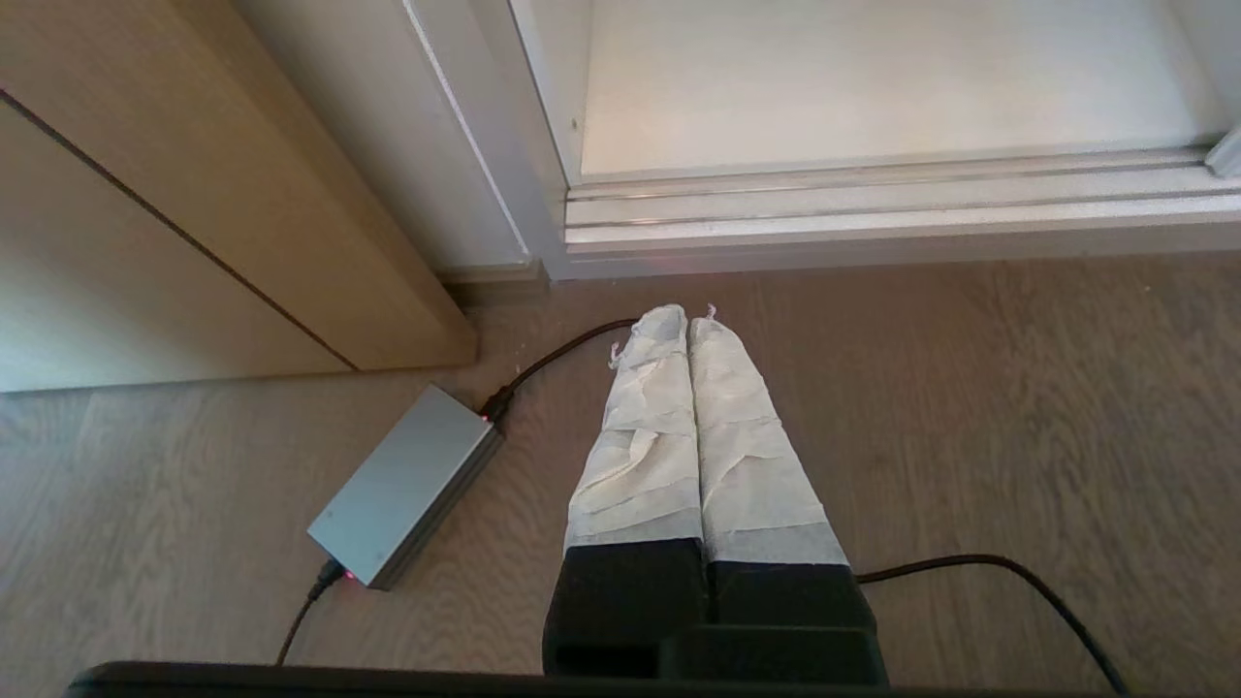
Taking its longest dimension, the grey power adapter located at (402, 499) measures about 21.1 cm.
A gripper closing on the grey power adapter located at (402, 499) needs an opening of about 10.9 cm.
